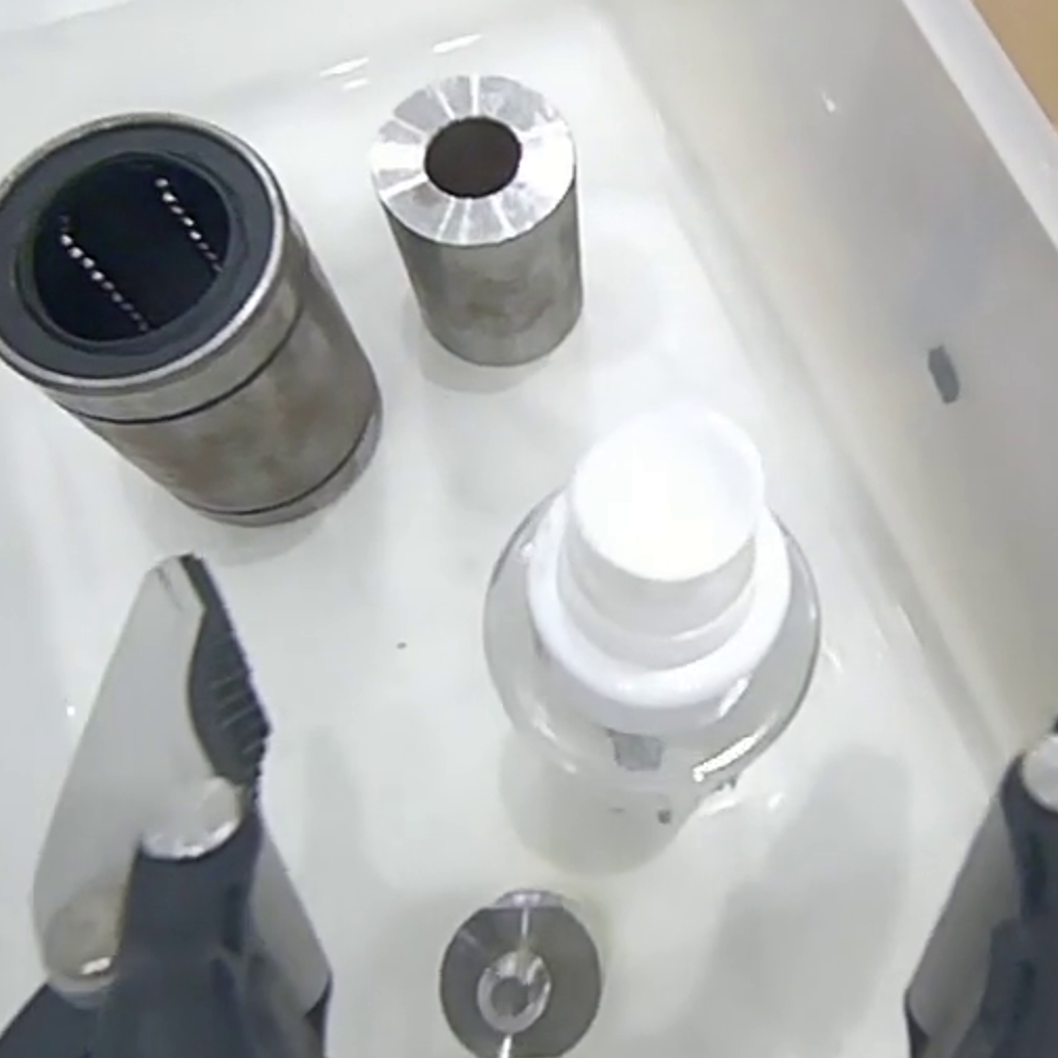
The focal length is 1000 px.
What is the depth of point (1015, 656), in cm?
18.7
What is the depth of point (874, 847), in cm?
19.9
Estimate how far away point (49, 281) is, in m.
0.164
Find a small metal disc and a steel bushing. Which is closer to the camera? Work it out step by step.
Small metal disc: pixel (520, 973), depth ≈ 14.7 cm
Steel bushing: pixel (476, 231), depth ≈ 18.2 cm
Comparison: 14.7 < 18.2
Closer to the camera: small metal disc
